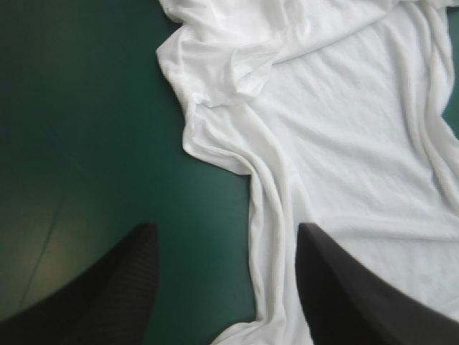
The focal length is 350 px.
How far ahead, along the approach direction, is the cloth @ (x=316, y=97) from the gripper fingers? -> 290 millimetres.
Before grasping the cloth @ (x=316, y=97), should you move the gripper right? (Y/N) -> Y.
